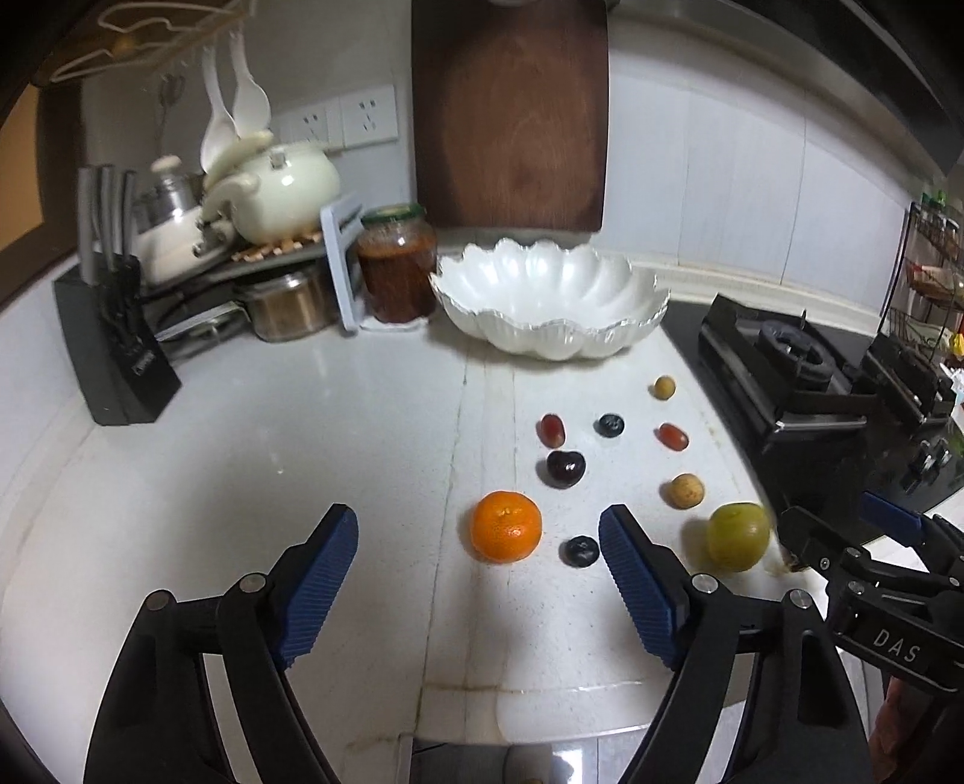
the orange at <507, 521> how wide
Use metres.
0.04 metres.
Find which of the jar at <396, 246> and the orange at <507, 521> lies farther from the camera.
The jar.
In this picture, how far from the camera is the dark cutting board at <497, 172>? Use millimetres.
436 millimetres.
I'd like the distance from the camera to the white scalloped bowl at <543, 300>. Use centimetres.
49 centimetres.
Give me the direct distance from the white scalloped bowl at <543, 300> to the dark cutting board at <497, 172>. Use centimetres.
19 centimetres.
